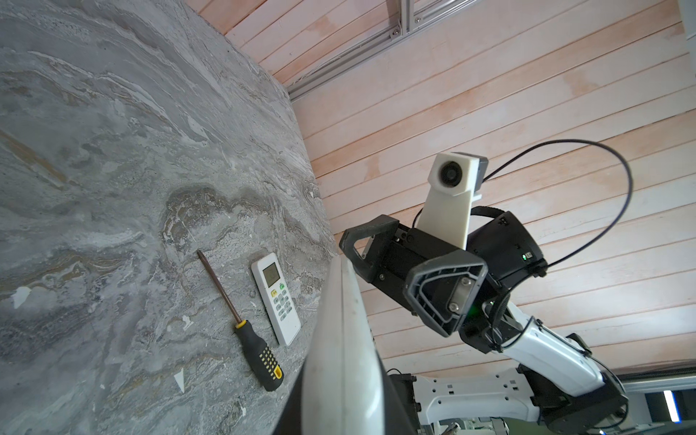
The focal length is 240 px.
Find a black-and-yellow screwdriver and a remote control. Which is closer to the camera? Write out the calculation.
Black-and-yellow screwdriver: pixel (259, 357), depth ≈ 30.4 cm
Remote control: pixel (266, 272), depth ≈ 37.2 cm
Compare the depths: 30.4 < 37.2
Closer to the camera: black-and-yellow screwdriver
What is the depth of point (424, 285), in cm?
20.4
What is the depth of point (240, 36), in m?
0.530
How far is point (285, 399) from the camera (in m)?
0.070
